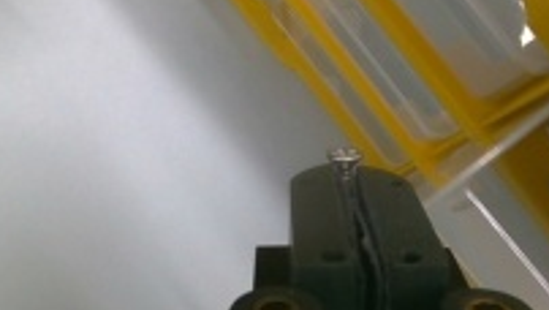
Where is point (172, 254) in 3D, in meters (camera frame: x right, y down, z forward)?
(-0.071, 0.070, 0.416)

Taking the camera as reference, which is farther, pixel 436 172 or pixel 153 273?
pixel 153 273

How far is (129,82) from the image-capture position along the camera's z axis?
0.433 meters

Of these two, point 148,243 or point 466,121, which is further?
point 148,243

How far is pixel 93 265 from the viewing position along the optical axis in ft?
1.365

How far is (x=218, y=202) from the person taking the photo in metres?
0.420

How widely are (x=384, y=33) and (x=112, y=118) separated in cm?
26.3

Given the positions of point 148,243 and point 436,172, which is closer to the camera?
point 436,172

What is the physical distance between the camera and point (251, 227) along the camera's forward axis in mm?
417

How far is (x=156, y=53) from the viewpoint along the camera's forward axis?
0.435 metres

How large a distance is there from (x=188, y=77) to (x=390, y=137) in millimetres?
179

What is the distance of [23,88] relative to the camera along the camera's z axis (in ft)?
1.424

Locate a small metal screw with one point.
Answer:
(343, 159)

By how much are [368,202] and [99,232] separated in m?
0.353

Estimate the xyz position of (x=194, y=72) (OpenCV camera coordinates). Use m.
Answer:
(-0.058, -0.060, 0.433)

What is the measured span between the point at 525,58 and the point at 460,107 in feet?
0.139

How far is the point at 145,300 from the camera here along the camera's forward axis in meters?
0.412

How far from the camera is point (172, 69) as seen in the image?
43.3 cm
